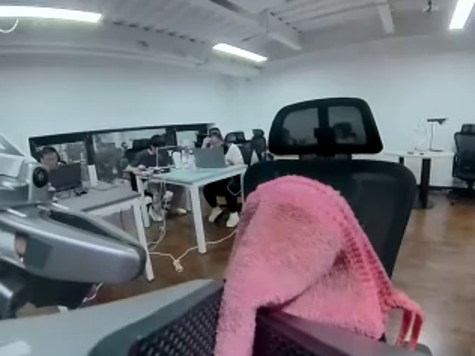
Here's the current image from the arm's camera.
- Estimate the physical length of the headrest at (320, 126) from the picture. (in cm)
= 30.7
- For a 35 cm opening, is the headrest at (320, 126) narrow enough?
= yes
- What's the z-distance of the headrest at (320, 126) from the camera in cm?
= 65.3
